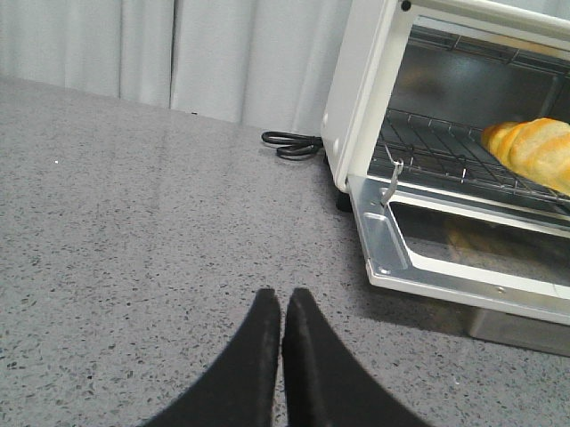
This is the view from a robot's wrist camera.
**Is the whole bread to the gripper's left or to its right?**
Right.

**Is the oven to the gripper's left or to its right?**
Right.

**Is the whole bread still farther away than 400 mm along the line the tool tip is pointing?**
Nope.

**Teleop check — nudging the hand 350 mm forward, would it still be short of the oven?**
Nope.

